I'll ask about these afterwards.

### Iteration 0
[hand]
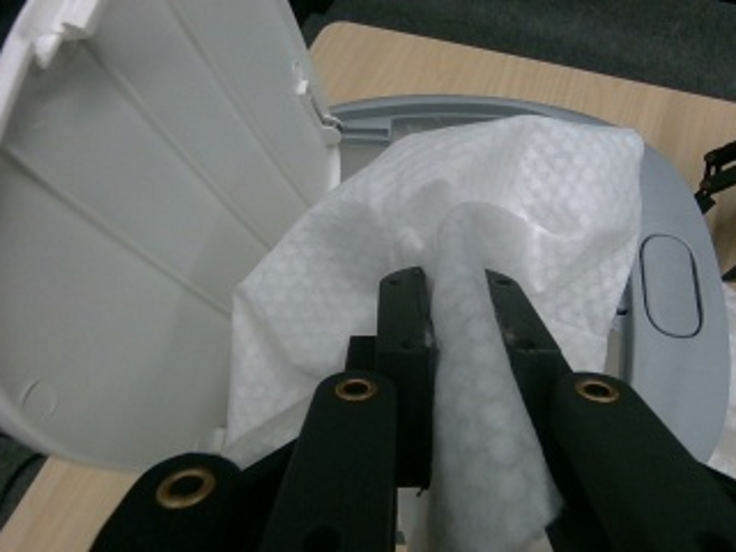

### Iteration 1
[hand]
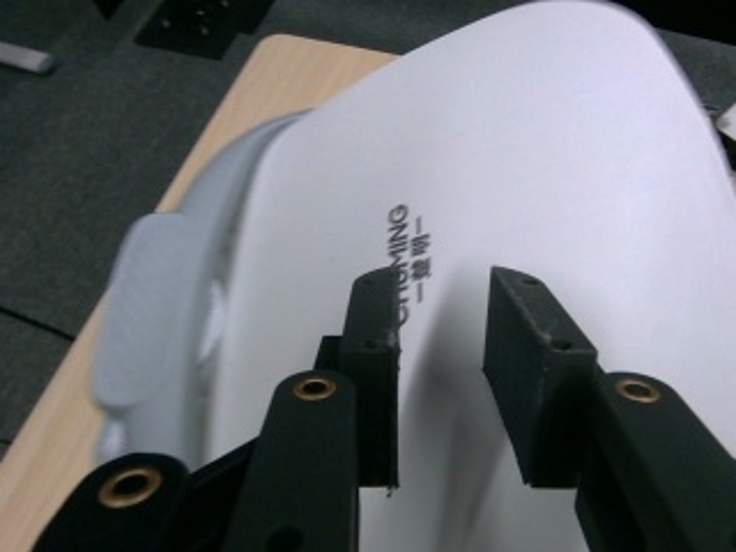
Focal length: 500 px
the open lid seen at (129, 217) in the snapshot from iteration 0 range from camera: 12.5 cm
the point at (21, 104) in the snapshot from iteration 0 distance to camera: 9.7 cm
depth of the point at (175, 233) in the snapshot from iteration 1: 17.6 cm
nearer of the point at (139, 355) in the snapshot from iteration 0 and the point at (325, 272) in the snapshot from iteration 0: The point at (139, 355) in the snapshot from iteration 0
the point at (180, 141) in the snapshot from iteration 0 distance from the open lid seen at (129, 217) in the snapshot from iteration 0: 3.0 cm
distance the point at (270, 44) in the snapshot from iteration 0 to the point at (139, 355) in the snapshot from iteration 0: 12.7 cm
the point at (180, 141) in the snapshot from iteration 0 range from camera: 14.3 cm
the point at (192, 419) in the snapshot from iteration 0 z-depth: 13.6 cm
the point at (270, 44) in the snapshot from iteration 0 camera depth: 19.1 cm
